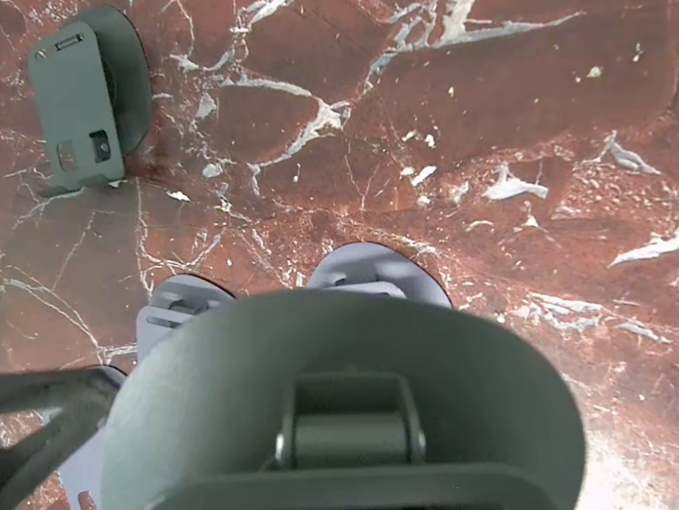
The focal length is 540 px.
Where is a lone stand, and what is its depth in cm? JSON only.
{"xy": [82, 101], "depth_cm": 29.9}
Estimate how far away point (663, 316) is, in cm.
21.4
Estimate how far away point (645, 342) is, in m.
0.218
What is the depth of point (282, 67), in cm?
26.8
